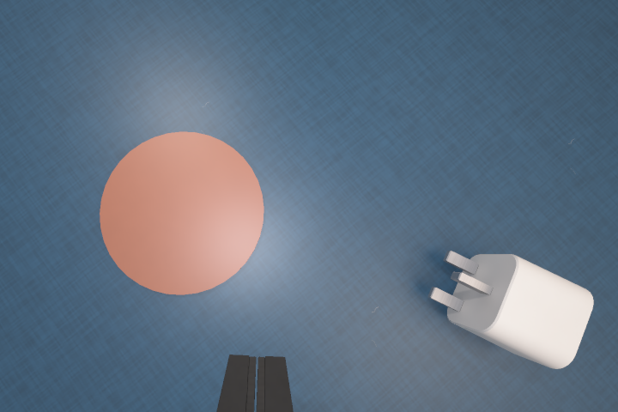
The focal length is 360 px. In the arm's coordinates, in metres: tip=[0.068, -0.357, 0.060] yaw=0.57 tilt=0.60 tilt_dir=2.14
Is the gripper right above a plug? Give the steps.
Plug: at (518, 306)
Spot straight below the gripper: (257, 320)
Error right in the image ≈ 0.119 m
Error up in the image ≈ 0.019 m
Image right, in the arm's axes = (cos(yaw), sin(yaw)) = (cos(0.57), sin(0.57)) = (0.842, 0.540)
Image up, in the arm's axes = (-sin(yaw), cos(yaw)) = (-0.540, 0.842)
Move = error right · image right + error up · image up = 0.119 · (0.842, 0.540) + 0.019 · (-0.540, 0.842) = (0.090, 0.080) m
Target = tip + move = (0.068, -0.357) + (0.090, 0.080) = (0.158, -0.277) m
Length of the move = √(0.090² + 0.080²) = 0.120 m
Lined up (within 0.02 m)? 0.120 ≥ 0.02, so no
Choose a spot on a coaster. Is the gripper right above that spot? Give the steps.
Coaster: at (181, 213)
Spot straight below the gripper: (257, 320)
Error right in the image ≈ -0.047 m
Error up in the image ≈ 0.060 m
Image right, in the arm's axes = (cos(yaw), sin(yaw)) = (cos(0.57), sin(0.57)) = (0.842, 0.540)
Image up, in the arm's axes = (-sin(yaw), cos(yaw)) = (-0.540, 0.842)
Move = error right · image right + error up · image up = -0.047 · (0.842, 0.540) + 0.060 · (-0.540, 0.842) = (-0.072, 0.025) m
Target = tip + move = (0.068, -0.357) + (-0.072, 0.025) = (-0.004, -0.332) m
Length of the move = √((-0.072)² + 0.025²) = 0.076 m
Lined up (within 0.02 m)? 0.076 ≥ 0.02, so no
